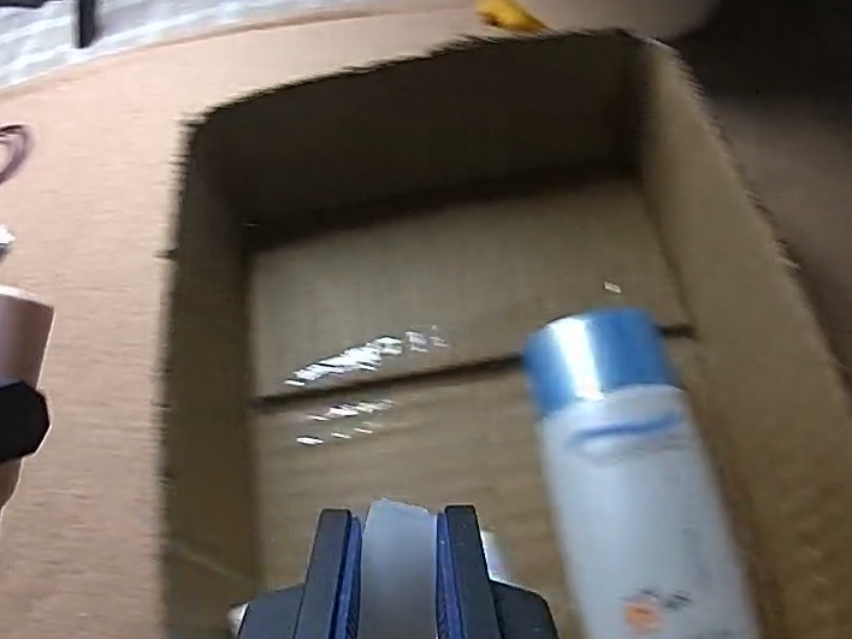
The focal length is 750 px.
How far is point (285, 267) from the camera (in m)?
0.277
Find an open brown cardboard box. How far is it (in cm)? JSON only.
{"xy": [693, 179], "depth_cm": 22.4}
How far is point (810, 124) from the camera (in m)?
0.281
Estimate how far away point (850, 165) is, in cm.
26.6
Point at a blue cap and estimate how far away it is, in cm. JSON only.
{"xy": [601, 359], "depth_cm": 21.1}
